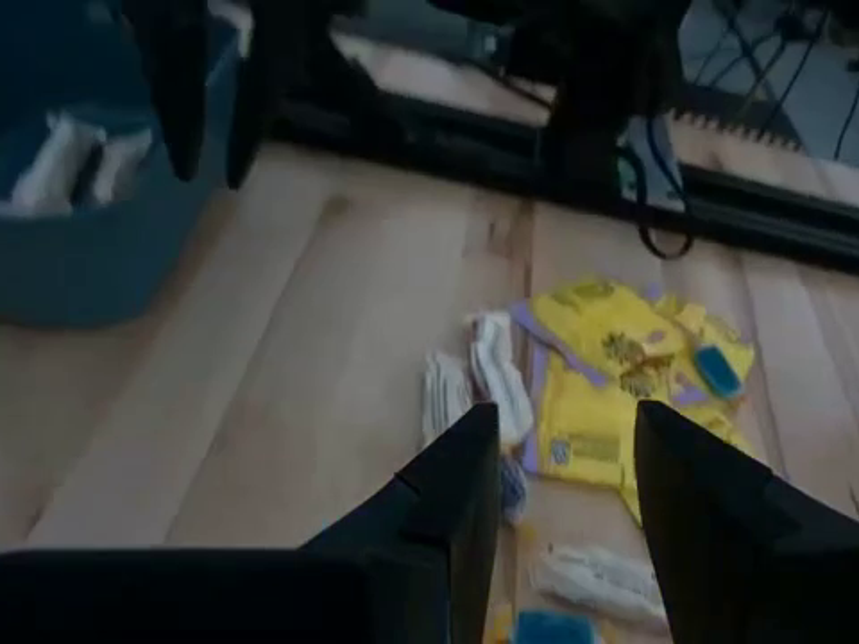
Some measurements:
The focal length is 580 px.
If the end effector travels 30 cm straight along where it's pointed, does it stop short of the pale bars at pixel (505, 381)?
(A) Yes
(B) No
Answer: (B) No
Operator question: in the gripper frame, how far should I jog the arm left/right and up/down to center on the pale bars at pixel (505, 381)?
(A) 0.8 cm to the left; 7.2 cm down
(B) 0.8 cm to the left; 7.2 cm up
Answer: (A) 0.8 cm to the left; 7.2 cm down
